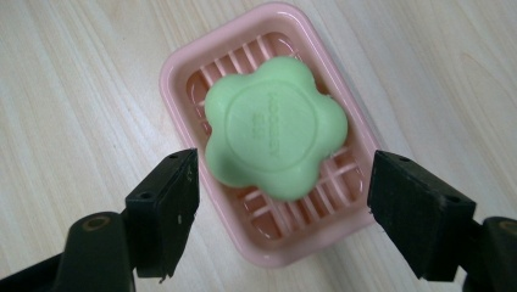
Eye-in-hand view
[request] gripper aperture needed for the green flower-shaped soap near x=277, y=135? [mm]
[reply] 61 millimetres
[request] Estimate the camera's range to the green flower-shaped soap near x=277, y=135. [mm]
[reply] 111 millimetres
